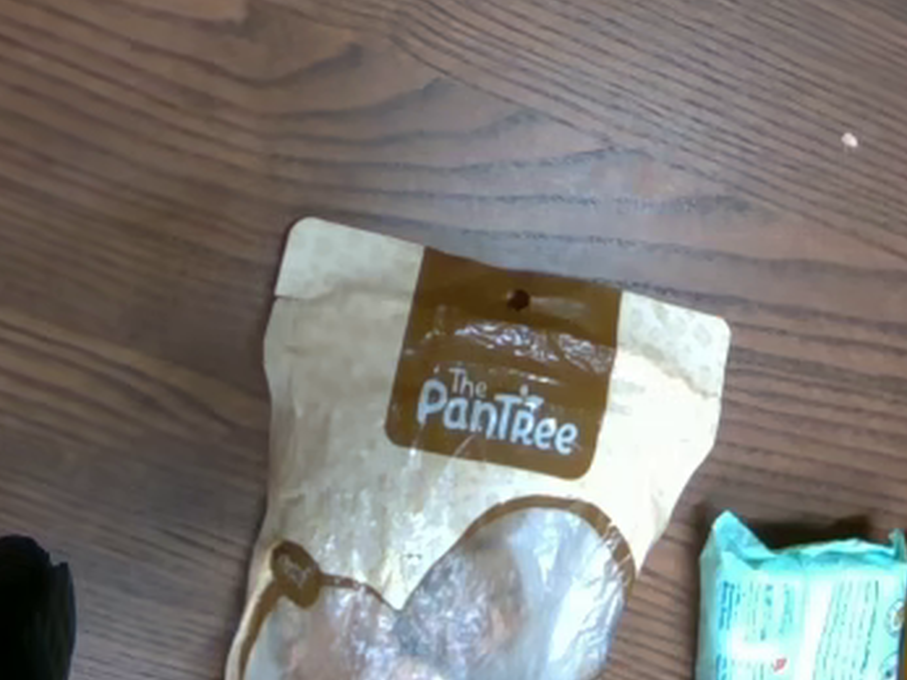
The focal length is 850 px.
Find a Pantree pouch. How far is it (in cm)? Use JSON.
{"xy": [497, 396], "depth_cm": 27.0}
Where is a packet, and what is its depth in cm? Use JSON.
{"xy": [806, 605], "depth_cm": 28.9}
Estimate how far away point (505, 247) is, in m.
0.30
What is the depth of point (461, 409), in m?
0.27
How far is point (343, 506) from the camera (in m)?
0.26
